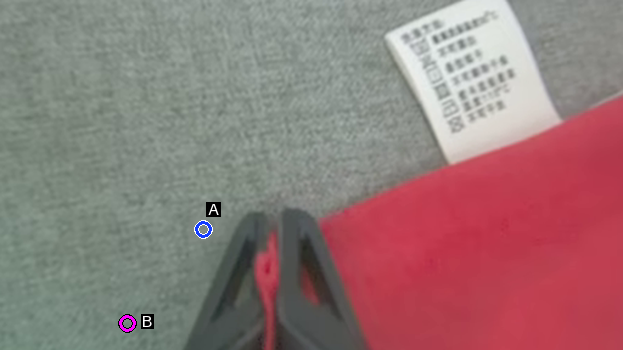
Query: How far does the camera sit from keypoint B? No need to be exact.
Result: 93 millimetres
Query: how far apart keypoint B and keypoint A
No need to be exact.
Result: 20 millimetres
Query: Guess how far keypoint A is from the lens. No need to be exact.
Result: 98 millimetres
